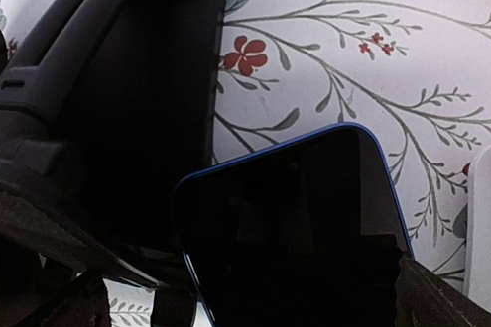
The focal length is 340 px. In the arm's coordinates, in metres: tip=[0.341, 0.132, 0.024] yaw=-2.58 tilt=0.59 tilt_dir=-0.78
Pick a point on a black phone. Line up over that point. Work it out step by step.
Black phone: pixel (292, 231)
Going straight down, the gripper lands at: (257, 277)
Gap right in the picture ≈ 0.011 m
Gap up in the picture ≈ 0.016 m
Picture right, in the arm's axes = (cos(yaw), sin(yaw)) = (cos(-2.58), sin(-2.58)) = (-0.846, -0.533)
Picture up, in the arm's axes = (-sin(yaw), cos(yaw)) = (0.533, -0.846)
Move = gap right · picture right + gap up · picture up = 0.011 · (-0.846, -0.533) + 0.016 · (0.533, -0.846) = (-0.001, -0.019) m
New position = tip + move = (0.341, 0.132) + (-0.001, -0.019) = (0.340, 0.113) m
Length of the move = √((-0.001)² + (-0.019)²) = 0.019 m
Already lined up (within 0.02 m)? 0.019 < 0.02, so yes
